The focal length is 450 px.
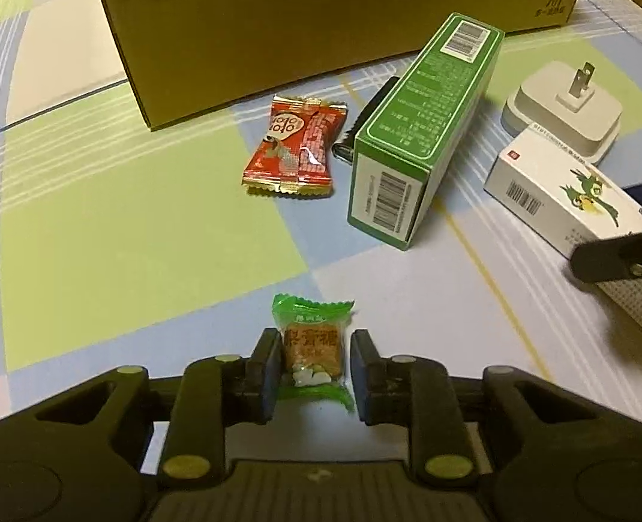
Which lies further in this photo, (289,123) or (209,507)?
(289,123)

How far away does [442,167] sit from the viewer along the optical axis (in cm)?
17.3

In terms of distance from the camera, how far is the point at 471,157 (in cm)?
22.3

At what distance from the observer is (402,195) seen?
0.541 ft

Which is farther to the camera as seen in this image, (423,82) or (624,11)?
(624,11)

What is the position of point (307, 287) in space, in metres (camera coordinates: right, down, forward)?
(-0.006, 0.011, 0.187)

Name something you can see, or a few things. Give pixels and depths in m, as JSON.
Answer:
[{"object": "white plug charger", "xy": [564, 107], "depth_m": 0.207}, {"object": "green box", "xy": [421, 131], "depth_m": 0.156}, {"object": "green-wrapped candy", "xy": [312, 350], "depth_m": 0.154}, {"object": "checked tablecloth", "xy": [120, 240], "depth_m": 0.197}, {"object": "red candy pack", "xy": [297, 144], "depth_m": 0.204}]

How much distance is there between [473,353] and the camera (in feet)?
0.569

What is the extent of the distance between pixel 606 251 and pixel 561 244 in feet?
0.122

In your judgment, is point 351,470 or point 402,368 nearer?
point 351,470

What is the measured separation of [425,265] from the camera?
193 mm

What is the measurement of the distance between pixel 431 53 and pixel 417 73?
0.060ft

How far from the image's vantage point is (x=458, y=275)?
0.626 feet

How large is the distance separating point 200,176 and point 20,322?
0.115 metres

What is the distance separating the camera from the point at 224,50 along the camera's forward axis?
8.03 inches

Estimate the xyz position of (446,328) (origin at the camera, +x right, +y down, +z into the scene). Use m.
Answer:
(0.051, 0.028, 0.179)

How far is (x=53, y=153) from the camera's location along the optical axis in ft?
0.730

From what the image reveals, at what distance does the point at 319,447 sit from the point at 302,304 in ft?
0.179
